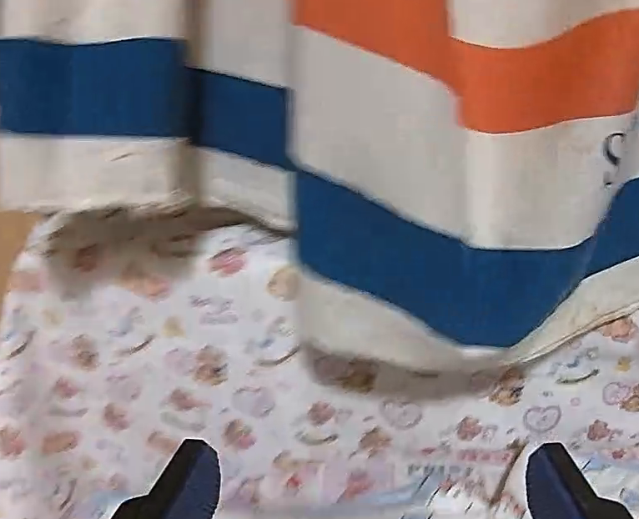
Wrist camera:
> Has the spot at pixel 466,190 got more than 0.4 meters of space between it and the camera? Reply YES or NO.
NO.
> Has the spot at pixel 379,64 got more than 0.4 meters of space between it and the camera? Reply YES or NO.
NO.
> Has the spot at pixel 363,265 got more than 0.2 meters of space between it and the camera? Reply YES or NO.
YES.
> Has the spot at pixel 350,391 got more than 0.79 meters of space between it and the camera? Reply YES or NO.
NO.
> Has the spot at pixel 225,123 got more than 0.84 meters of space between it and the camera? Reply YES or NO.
NO.
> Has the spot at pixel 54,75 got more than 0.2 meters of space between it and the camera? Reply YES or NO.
YES.
